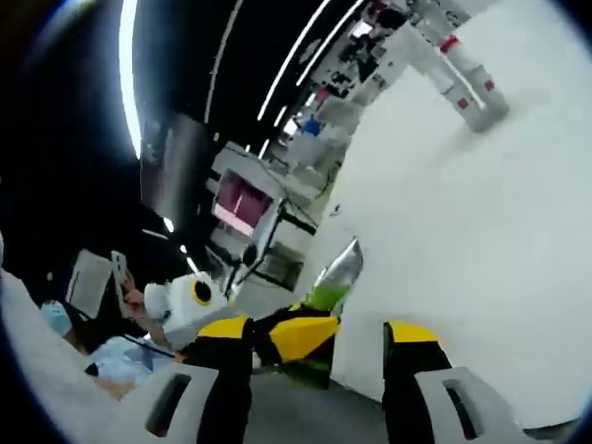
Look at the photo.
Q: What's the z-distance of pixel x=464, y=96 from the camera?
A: 17.0 cm.
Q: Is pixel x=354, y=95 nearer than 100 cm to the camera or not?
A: No.
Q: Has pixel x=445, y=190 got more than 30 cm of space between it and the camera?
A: No.
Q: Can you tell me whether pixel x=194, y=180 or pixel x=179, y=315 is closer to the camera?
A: Pixel x=179, y=315.
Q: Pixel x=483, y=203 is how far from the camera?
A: 15.2 cm.
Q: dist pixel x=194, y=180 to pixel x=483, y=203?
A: 81.9 cm.
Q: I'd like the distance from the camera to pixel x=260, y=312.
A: 168.8 cm.
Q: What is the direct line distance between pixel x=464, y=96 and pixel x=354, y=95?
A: 234.8 cm.
